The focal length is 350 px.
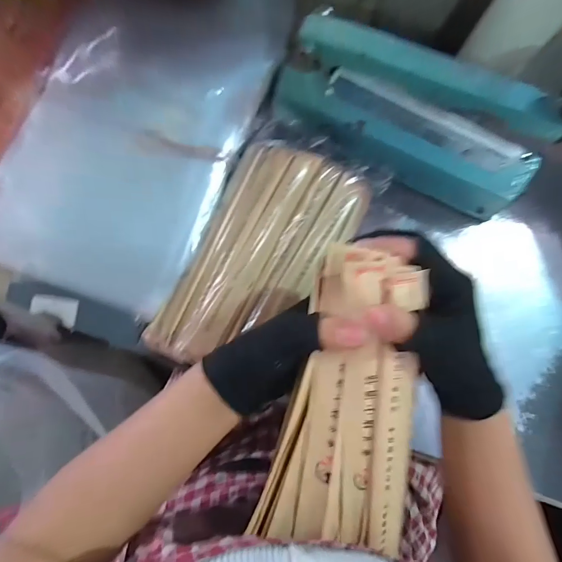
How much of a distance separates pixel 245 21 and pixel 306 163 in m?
0.209

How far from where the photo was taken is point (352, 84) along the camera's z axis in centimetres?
37.7

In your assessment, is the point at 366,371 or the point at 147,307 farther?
the point at 147,307

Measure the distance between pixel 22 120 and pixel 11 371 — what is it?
30.9 centimetres

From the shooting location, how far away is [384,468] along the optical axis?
248 mm

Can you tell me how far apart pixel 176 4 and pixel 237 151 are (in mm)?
189

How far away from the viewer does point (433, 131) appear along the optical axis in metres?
0.379

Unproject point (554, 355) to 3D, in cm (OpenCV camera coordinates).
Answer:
(36.1, 9.9, 43.2)

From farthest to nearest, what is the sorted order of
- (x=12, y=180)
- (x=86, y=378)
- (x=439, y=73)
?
(x=86, y=378) > (x=12, y=180) > (x=439, y=73)

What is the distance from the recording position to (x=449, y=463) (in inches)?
11.37

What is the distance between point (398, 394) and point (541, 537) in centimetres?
18.3

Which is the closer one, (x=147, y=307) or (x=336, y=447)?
(x=336, y=447)

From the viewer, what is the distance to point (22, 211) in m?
0.407

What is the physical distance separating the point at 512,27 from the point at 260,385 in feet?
1.334

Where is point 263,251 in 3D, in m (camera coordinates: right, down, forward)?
(-0.018, -0.031, 0.388)

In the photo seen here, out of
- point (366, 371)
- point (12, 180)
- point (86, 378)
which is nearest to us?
point (366, 371)

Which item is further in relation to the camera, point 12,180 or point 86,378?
point 86,378

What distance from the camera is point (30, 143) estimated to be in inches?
16.13

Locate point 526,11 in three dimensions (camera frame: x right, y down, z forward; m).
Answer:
(0.222, -0.242, 0.322)

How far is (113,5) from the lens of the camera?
0.417m

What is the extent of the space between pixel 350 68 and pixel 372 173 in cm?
10.7

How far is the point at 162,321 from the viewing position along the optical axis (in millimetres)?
398

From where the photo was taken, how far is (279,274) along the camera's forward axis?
38.2cm
